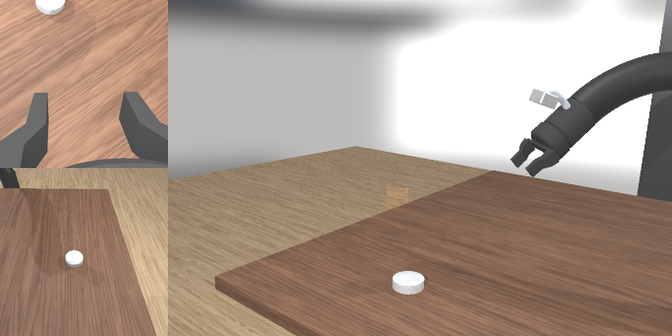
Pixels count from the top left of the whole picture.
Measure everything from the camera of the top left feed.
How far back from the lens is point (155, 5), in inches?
~17.0in
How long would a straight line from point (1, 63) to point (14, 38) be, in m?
~0.055m
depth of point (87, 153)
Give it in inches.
~13.2in
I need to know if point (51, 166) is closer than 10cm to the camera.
nope
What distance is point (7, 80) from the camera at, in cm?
~32.5cm
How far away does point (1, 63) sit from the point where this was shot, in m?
~0.327m
